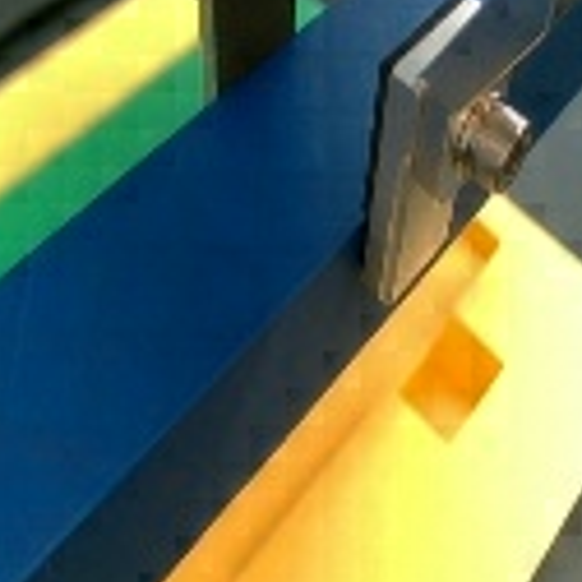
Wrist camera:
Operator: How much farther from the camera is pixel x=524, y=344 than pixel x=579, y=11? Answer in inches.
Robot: 2.6 inches
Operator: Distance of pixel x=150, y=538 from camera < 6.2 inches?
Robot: yes
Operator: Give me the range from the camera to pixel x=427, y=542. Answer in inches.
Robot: 8.1 inches
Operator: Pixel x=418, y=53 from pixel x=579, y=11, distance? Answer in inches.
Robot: 3.3 inches
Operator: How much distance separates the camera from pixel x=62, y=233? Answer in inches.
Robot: 4.9 inches
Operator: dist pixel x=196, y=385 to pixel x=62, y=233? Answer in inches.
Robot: 1.3 inches
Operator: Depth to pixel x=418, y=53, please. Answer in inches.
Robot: 4.3 inches
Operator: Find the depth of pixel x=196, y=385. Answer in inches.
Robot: 4.4 inches
